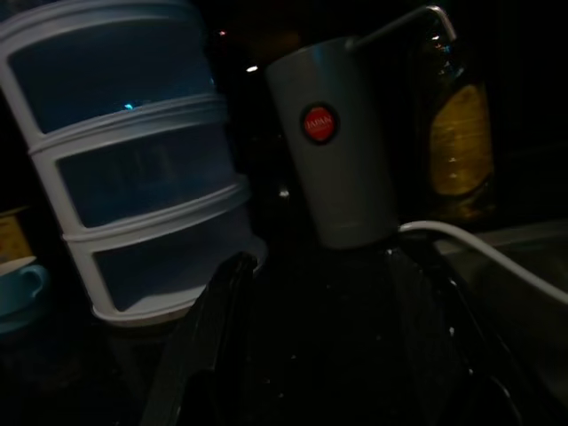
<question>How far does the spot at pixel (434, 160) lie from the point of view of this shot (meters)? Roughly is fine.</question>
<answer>I'd say 0.47 m.</answer>
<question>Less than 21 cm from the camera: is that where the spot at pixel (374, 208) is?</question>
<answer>No.</answer>
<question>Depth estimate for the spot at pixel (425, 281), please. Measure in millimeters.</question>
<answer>Roughly 79 mm.</answer>
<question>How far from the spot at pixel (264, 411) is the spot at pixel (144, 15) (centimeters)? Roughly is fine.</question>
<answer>Roughly 38 cm.</answer>
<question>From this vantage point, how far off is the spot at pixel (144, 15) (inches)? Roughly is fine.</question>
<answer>Maybe 15 in.</answer>
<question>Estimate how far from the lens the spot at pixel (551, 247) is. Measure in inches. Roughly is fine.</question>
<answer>The spot at pixel (551, 247) sits about 16 in away.</answer>
